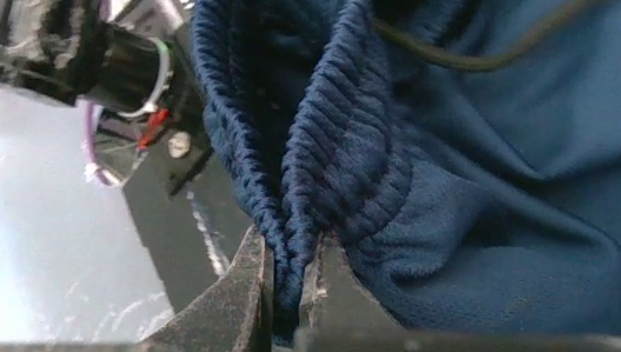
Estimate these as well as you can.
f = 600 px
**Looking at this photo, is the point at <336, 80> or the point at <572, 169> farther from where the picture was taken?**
the point at <572, 169>

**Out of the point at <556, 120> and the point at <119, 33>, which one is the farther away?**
the point at <119, 33>

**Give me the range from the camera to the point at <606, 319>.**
about 18.2 cm

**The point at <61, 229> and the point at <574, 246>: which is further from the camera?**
the point at <61, 229>

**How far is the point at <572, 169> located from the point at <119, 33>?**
about 33.6 cm

